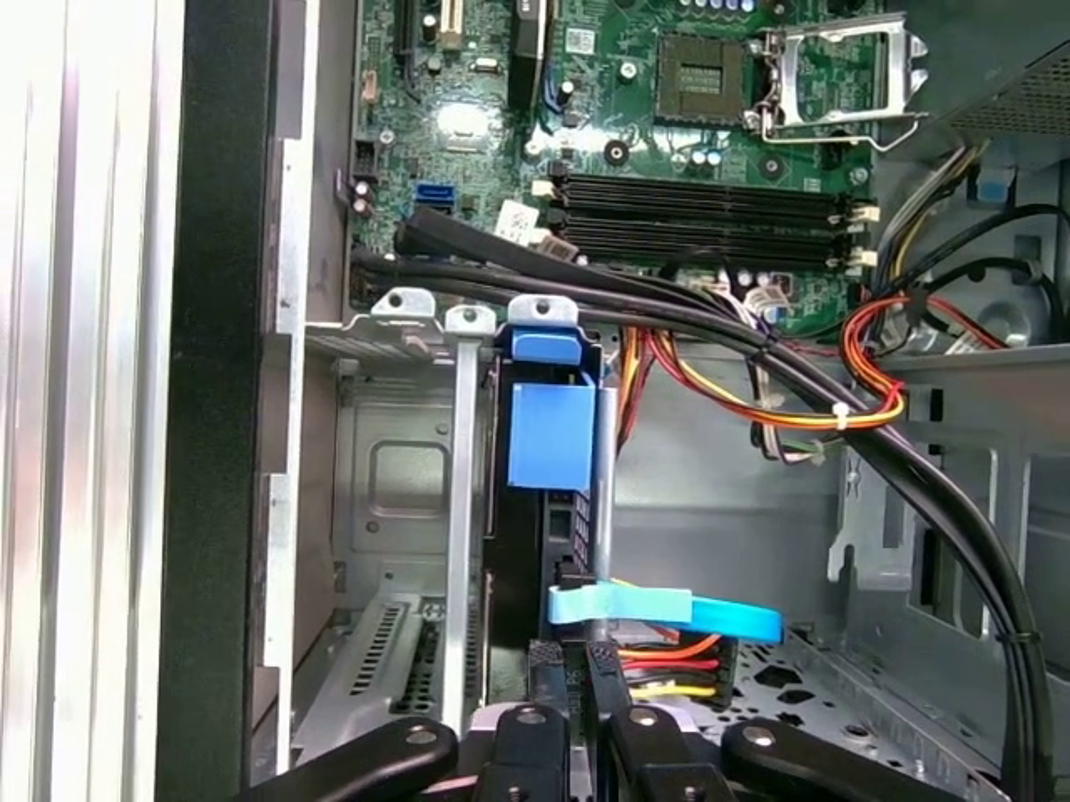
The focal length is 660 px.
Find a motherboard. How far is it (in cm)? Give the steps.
Location: (580, 121)
Edge pixels: (355, 145), (869, 168)
Size in the image = sqrt((869 - 355)^2 + (168 - 145)^2) = 515 px
Real size ≈ 24.3 cm
Distance from the camera = focal length * real size / size in the image = 660 * 24.3 / 515 = 31.1 cm
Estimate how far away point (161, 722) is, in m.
0.143
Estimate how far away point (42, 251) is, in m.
0.302
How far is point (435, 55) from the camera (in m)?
0.299
